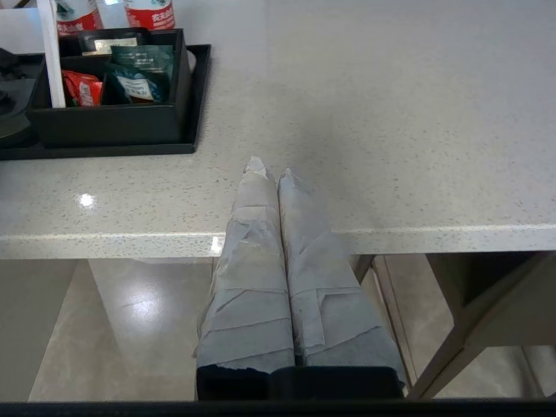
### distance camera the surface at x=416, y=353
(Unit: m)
1.118 m

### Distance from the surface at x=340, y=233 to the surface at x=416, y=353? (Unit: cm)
92.4 cm

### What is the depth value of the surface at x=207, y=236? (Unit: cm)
35.0 cm

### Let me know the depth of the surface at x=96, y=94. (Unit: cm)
40.7 cm

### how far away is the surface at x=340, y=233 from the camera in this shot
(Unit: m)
0.358 m

